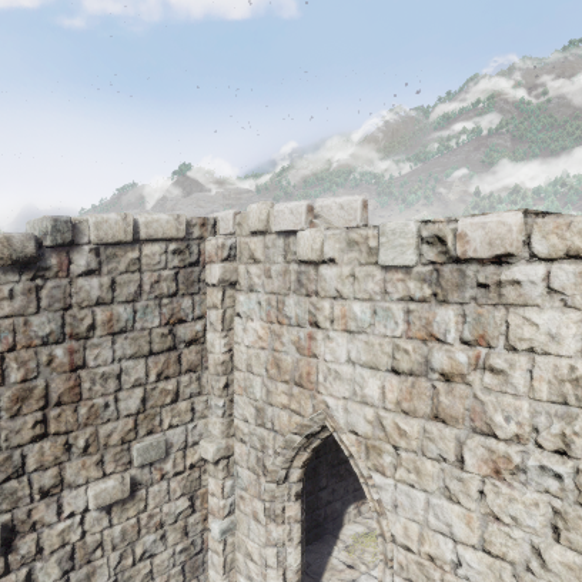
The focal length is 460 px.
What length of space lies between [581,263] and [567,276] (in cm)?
14

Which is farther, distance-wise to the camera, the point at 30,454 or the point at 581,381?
the point at 30,454

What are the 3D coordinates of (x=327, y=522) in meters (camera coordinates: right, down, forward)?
(0.81, 5.27, 9.97)

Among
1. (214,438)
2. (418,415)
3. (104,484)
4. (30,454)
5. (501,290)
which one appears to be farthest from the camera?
(214,438)

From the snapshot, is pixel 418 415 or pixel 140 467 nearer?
pixel 418 415

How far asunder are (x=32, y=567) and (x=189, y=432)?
2.82 meters

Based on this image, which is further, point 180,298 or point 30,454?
point 180,298

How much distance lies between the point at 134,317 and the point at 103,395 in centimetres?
120

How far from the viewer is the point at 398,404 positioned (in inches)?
204

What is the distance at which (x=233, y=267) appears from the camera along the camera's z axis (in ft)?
23.2

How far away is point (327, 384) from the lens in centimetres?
589

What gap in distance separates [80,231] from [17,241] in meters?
0.80

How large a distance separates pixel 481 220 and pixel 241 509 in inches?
228

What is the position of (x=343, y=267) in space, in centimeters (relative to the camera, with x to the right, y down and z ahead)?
(60, -26, 567)

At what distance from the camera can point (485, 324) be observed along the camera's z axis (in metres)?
4.56

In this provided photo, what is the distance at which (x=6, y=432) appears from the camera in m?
5.20

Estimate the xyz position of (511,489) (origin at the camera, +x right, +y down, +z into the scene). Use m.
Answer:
(2.08, 1.91, 4.40)

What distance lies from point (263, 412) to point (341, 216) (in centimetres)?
307

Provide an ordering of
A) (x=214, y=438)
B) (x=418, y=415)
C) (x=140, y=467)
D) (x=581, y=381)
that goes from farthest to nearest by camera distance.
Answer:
(x=214, y=438) → (x=140, y=467) → (x=418, y=415) → (x=581, y=381)

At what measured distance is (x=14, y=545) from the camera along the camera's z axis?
5.29m

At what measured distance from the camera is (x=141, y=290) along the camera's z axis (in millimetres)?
6426

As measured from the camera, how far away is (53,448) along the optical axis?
18.4ft

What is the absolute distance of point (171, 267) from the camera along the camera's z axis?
22.2 ft
